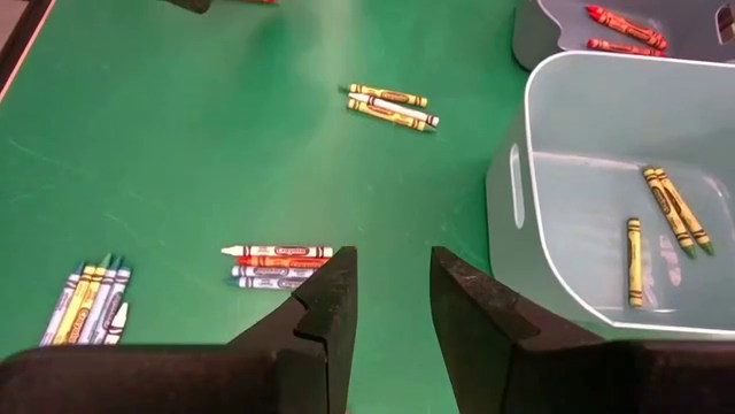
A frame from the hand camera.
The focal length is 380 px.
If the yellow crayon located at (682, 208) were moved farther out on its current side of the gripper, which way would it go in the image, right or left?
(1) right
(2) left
1
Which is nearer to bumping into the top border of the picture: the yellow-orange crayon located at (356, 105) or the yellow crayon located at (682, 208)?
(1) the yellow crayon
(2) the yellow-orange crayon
2
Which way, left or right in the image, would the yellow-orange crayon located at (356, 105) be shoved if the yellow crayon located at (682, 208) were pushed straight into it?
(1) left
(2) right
1
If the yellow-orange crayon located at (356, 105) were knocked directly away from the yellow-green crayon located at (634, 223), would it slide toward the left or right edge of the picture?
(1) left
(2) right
1
